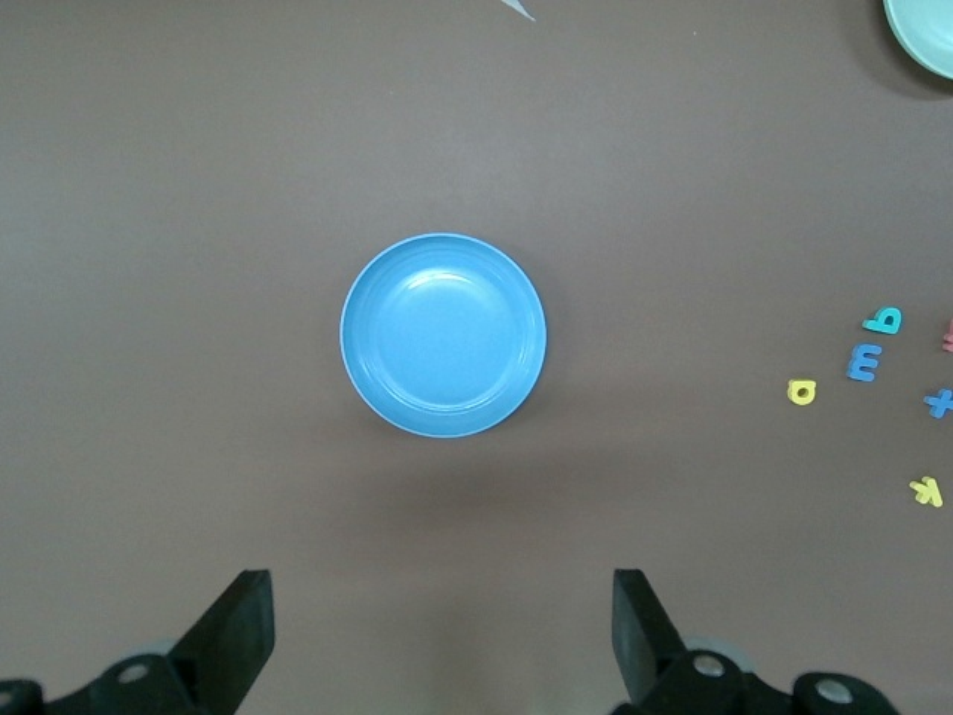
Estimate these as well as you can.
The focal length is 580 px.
teleop check: sideways distance from claw to the blue plate near (444, 335) in centimetres? Number only. Positive means right. -> -2.7
fingertips to the blue plate near (444, 335), forward component along the approach axis only in centimetres? Number only. -> 41.3
